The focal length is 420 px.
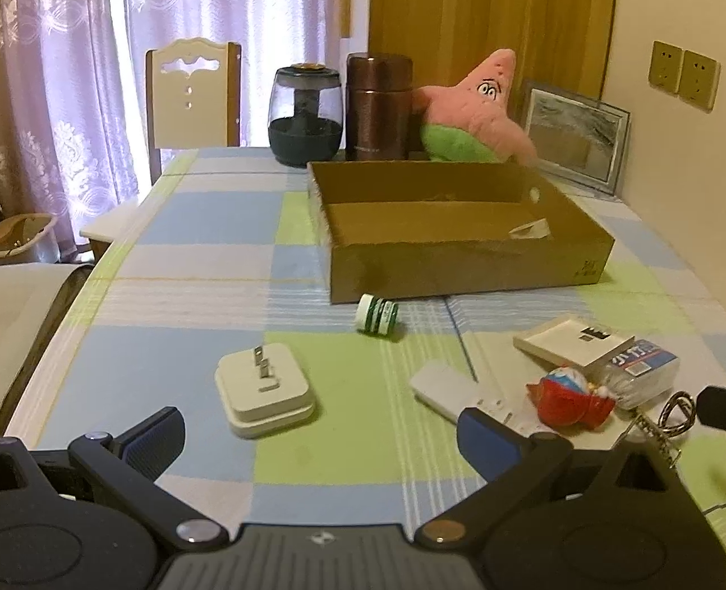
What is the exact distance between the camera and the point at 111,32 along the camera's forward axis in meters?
1.11

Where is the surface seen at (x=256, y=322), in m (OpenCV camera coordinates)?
(-0.095, 0.025, 0.366)

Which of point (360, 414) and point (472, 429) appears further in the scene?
point (360, 414)

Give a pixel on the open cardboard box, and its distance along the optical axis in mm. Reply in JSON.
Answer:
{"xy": [468, 272], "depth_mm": 403}

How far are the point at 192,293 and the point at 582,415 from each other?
0.36 metres

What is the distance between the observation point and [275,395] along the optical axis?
10.72 inches

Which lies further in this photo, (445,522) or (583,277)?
(583,277)

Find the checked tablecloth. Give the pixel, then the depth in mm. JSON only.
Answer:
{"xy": [199, 301], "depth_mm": 381}

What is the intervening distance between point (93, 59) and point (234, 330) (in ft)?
4.99

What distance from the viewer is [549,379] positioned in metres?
0.29

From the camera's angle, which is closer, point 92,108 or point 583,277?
point 583,277

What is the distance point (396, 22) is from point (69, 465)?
75.1 cm

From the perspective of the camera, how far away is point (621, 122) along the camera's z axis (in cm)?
63.3

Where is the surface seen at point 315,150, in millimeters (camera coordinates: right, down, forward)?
(-72, -231, 639)

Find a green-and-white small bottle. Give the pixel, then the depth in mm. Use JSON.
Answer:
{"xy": [378, 314], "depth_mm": 354}

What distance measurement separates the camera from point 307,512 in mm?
234

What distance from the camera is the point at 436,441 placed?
286 millimetres

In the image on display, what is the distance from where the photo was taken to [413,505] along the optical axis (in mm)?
244

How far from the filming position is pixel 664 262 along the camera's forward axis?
0.53m

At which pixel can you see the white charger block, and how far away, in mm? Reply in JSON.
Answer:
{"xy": [266, 391], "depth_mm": 274}

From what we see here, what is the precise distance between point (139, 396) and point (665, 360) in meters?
0.44
